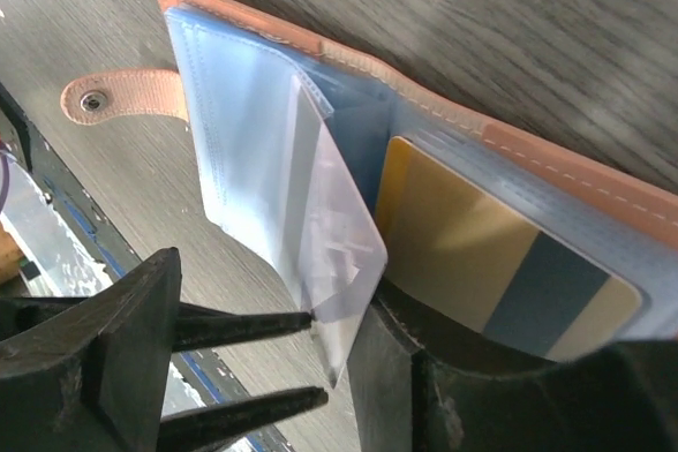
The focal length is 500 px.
How far laterally do the gripper fingers have to travel to be aligned with the salmon-brown leather bifold card holder located at (379, 162)? I need it in cm. Answer in JSON. Use signs: + is right.
=> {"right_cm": 2.8}
